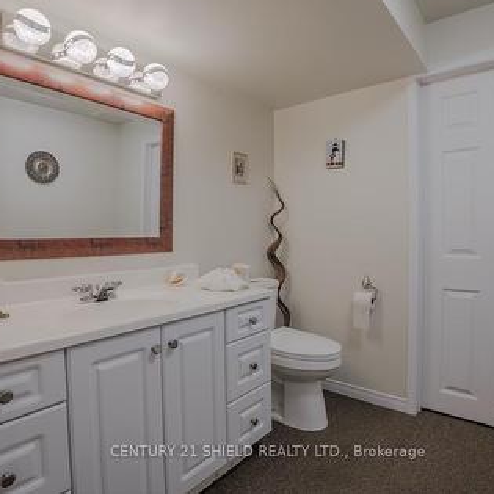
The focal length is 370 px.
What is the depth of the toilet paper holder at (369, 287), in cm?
242.4
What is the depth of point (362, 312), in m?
2.342
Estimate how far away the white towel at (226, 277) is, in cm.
192.1
